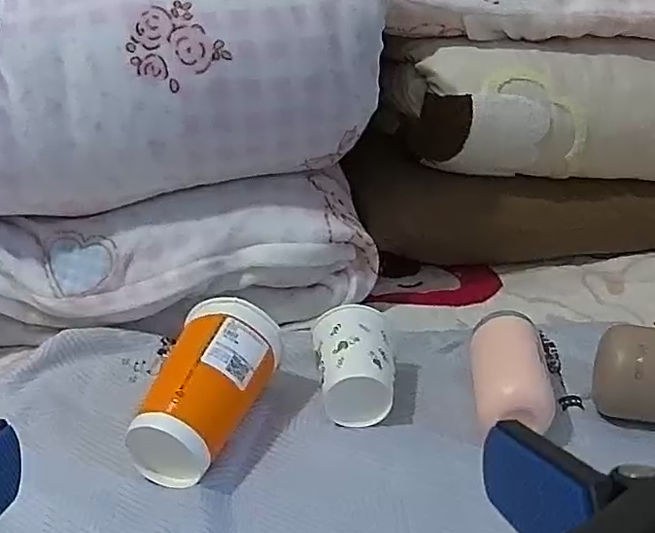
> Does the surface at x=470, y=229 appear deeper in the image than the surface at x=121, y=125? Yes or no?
Yes.
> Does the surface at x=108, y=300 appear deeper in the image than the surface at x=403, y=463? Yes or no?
Yes.
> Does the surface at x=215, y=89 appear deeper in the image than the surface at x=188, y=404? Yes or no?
Yes.
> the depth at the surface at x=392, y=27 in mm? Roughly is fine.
About 749 mm.
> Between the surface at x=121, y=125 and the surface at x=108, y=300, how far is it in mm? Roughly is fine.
About 162 mm.
